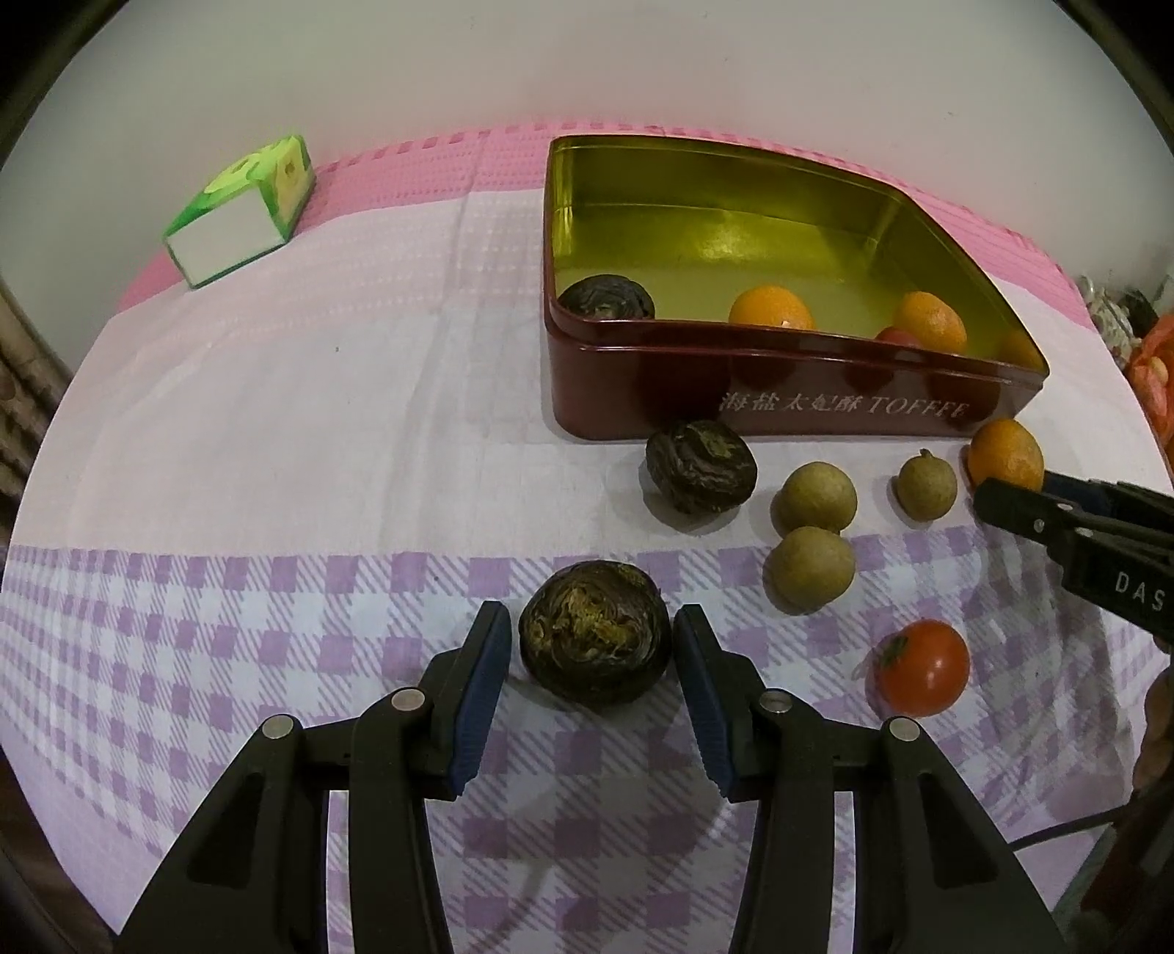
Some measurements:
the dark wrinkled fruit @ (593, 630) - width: 3.7 cm
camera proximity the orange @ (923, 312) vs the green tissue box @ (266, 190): the orange
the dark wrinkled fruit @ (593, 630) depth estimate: 10.1 cm
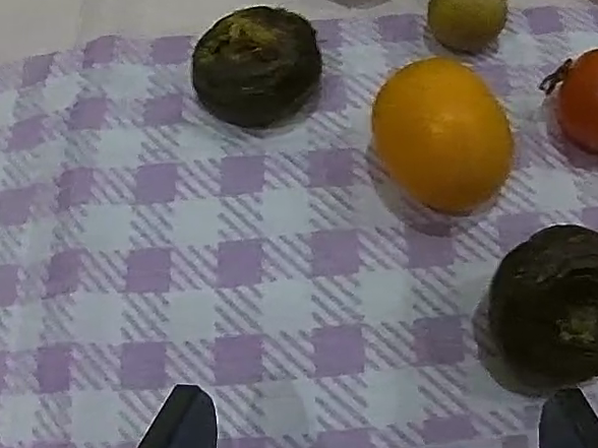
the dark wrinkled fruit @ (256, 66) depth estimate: 16.5 cm
